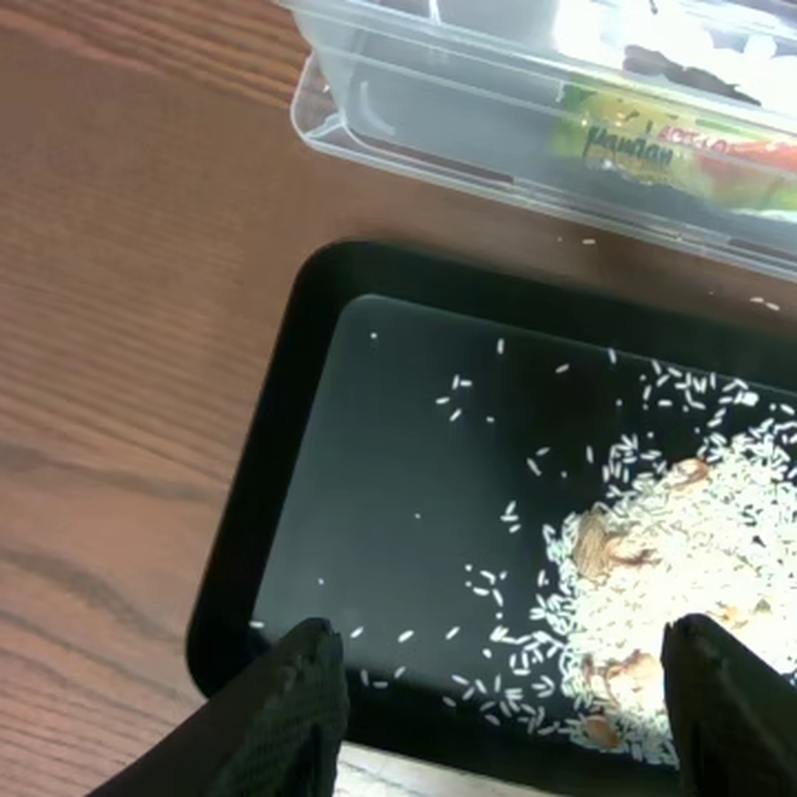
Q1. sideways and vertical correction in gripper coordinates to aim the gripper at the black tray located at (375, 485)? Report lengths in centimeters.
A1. You'd move 5.2 centimeters left and 9.8 centimeters down.

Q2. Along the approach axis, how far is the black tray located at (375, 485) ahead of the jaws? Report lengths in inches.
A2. About 7.6 inches.

